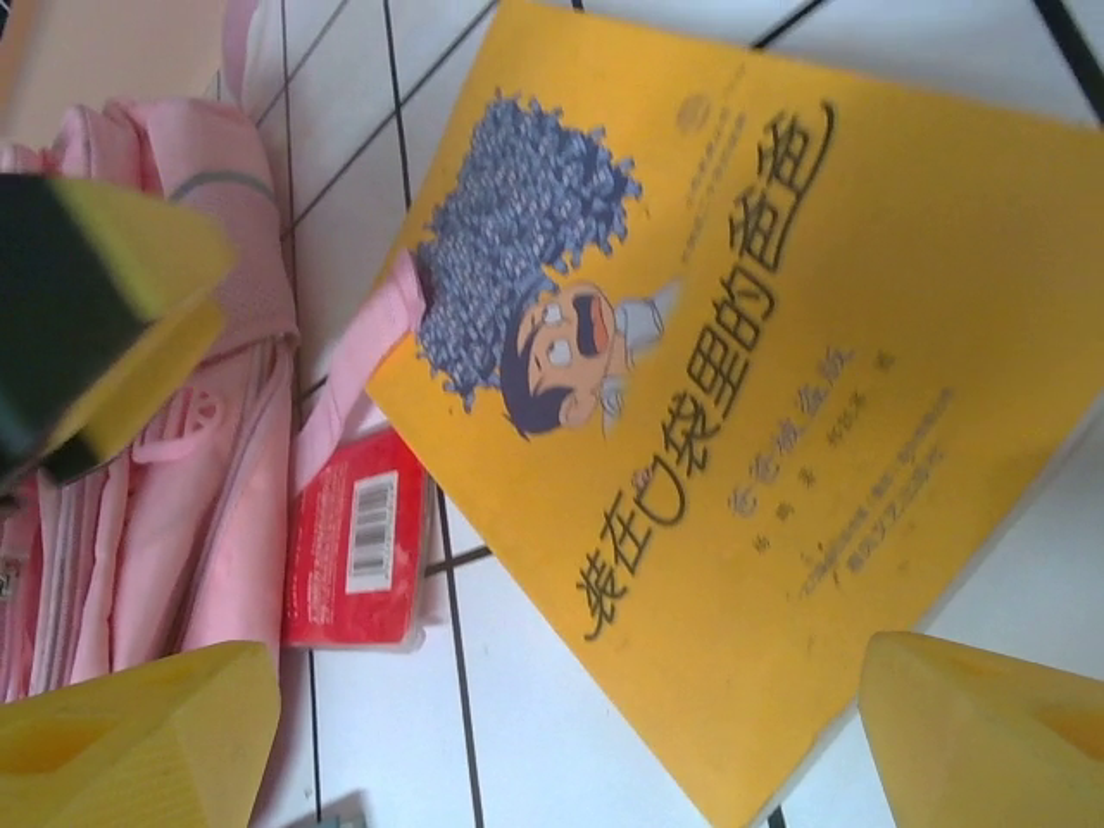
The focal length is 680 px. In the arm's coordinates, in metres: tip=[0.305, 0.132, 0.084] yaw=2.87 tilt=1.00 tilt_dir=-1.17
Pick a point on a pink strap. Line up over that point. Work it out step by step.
Pink strap: at (392, 311)
Where the gripper would land: (780, 645)
Gap right in the picture: about -0.125 m
Gap up in the picture: about 0.107 m
Picture right, in the arm's axes = (cos(yaw), sin(yaw)) = (cos(2.87), sin(2.87)) = (-0.963, 0.268)
Picture up, in the arm's axes = (-sin(yaw), cos(yaw)) = (-0.268, -0.963)
Move = gap right * picture right + gap up * picture up = -0.125 * (-0.963, 0.268) + 0.107 * (-0.268, -0.963) = (0.092, -0.137) m
Goal = tip + move = (0.305, 0.132) + (0.092, -0.137) = (0.397, -0.005) m
Distance to move = sqrt(0.092^2 + (-0.137)^2) = 0.165 m
Lined up before moving (within 0.02 m)? 0.165 >= 0.02, so no
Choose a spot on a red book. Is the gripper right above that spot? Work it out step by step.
Red book: at (363, 513)
Where the gripper would land: (780, 645)
Gap right in the picture: about -0.162 m
Gap up in the picture: about 0.042 m
Picture right, in the arm's axes = (cos(yaw), sin(yaw)) = (cos(2.87), sin(2.87)) = (-0.963, 0.268)
Picture up, in the arm's axes = (-sin(yaw), cos(yaw)) = (-0.268, -0.963)
Move = gap right * picture right + gap up * picture up = -0.162 * (-0.963, 0.268) + 0.042 * (-0.268, -0.963) = (0.145, -0.084) m
Goal = tip + move = (0.305, 0.132) + (0.145, -0.084) = (0.450, 0.048) m
Distance to move = sqrt(0.145^2 + (-0.084)^2) = 0.168 m
Lined up (within 0.02 m)? 0.168 >= 0.02, so no
